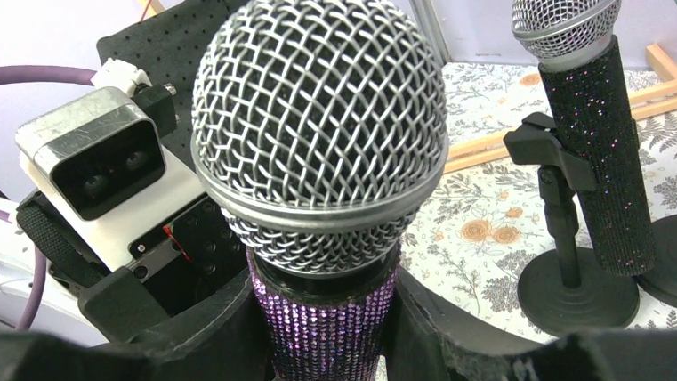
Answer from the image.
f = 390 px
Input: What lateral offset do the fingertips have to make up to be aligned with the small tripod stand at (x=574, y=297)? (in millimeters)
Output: right 254 mm
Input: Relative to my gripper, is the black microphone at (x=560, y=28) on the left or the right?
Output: right
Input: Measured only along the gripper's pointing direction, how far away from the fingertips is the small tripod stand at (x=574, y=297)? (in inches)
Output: 4.2 in
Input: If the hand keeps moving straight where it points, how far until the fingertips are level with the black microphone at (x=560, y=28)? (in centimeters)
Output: 11.5 cm
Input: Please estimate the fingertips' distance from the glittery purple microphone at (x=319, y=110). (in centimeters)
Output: 9.4 cm
